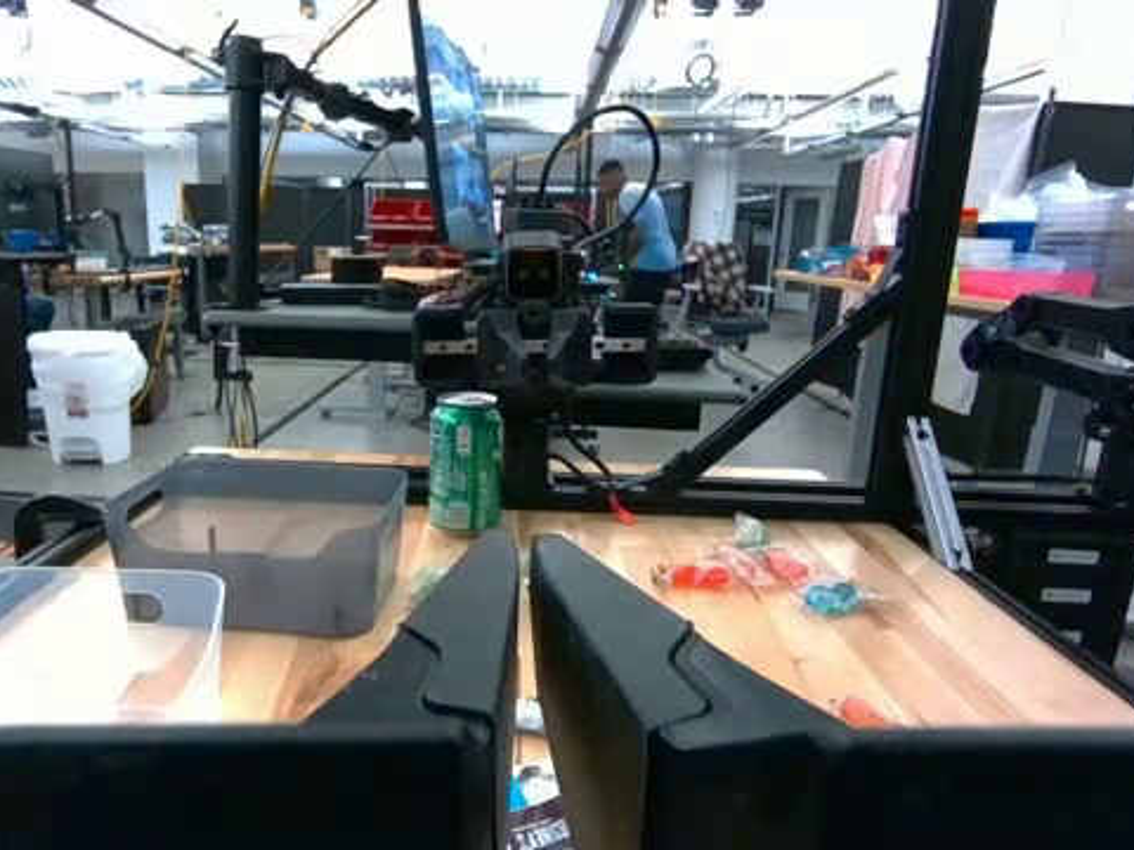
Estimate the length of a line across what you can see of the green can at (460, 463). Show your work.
Actual span ≈ 6.2 cm
Opposite edges: (431, 463), (502, 463)
Span in pixels = 502 - 431 = 71 px
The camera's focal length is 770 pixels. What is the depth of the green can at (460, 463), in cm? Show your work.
Distance from the camera = focal length × actual span / span in pixels = 770 × 6.2 / 71 = 67.2 cm
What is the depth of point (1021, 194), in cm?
216.1
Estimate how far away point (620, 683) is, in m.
0.066
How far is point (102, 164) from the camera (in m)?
4.903
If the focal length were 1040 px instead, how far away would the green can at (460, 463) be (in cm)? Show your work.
Distance from the camera = focal length × actual span / span in pixels = 1040 × 6.2 / 71 = 90.8 cm
